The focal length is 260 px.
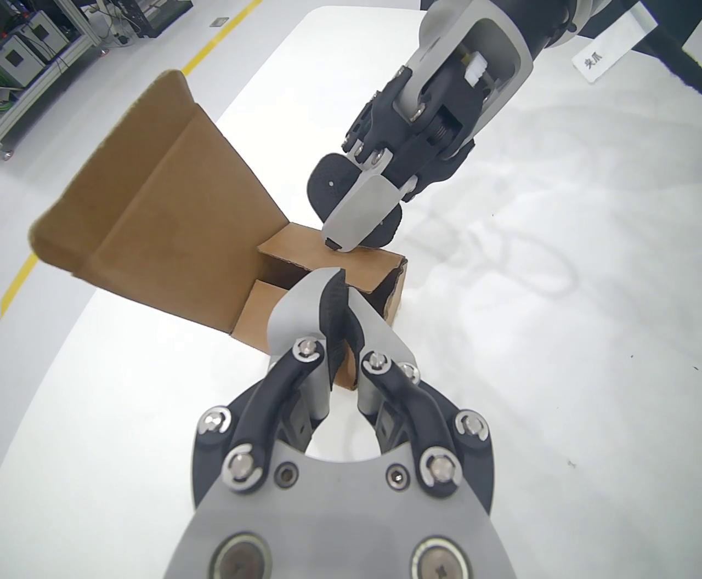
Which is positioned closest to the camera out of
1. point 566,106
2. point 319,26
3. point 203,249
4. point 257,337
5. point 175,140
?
point 175,140

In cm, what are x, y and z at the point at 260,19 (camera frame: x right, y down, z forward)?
(-54.3, -181.7, 161.4)

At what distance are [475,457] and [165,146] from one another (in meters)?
0.143

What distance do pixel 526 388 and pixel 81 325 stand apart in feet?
1.414

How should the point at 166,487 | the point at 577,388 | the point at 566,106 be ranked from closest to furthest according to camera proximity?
1. the point at 577,388
2. the point at 166,487
3. the point at 566,106

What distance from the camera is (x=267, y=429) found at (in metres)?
0.068

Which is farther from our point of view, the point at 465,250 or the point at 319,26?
the point at 319,26

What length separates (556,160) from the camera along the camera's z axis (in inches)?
9.78

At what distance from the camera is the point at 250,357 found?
0.765 ft

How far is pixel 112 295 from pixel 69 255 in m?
0.257

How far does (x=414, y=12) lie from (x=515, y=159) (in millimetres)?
308

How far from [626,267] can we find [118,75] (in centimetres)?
277.3

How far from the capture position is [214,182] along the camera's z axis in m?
0.117

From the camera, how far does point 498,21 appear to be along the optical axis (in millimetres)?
95

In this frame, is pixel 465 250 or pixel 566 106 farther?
pixel 566 106

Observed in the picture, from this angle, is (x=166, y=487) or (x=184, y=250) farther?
(x=166, y=487)

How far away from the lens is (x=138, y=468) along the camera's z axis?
21.6cm

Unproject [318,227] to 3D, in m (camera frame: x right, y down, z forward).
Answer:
(-0.024, -0.066, 0.267)

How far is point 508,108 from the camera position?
277mm

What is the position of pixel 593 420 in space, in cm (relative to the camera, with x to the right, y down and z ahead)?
(18.3, 9.4, 17.7)

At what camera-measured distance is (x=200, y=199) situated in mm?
112

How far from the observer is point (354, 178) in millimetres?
150

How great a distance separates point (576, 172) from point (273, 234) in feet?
0.965
